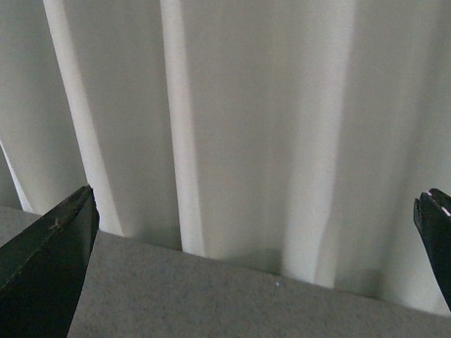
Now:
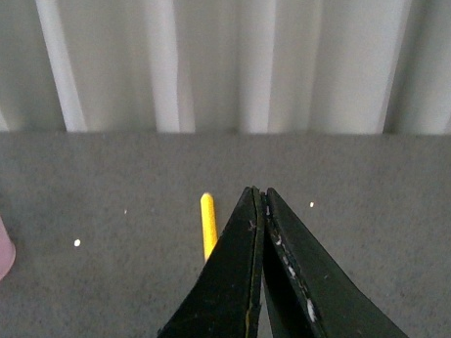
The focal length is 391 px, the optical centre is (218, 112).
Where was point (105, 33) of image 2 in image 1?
[242, 169]
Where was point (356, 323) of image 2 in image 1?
on the gripper
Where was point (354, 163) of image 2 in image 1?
out of view
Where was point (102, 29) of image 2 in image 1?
[239, 165]
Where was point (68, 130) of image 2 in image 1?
[186, 254]
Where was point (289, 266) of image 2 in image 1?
on the gripper
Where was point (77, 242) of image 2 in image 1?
out of view
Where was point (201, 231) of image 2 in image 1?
out of view
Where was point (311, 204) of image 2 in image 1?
out of view
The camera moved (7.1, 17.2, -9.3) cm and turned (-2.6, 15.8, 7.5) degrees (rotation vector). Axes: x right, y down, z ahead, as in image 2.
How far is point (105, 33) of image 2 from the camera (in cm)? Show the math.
In image 1: (242, 169)
Lens distortion: small
Without the rotation = (242, 169) rotated by (2.6, -15.8, -7.5) degrees = (140, 155)
Parallax in y = 155 - 33 = 122 px
Pixels from centre = 155 - 112 = 43 px
Depth = (focal length * move down - pixels from centre * move ahead) / parallax = (391 * 17.2 - 43 * (-9.3)) / 122 = (6725.2 - (-399.9)) / 122 = 7125.1 / 122 = 58.4 cm
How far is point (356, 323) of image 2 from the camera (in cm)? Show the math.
In image 1: it moves with the camera, so can't triangulate
Estimated depth ~ 5.8 cm
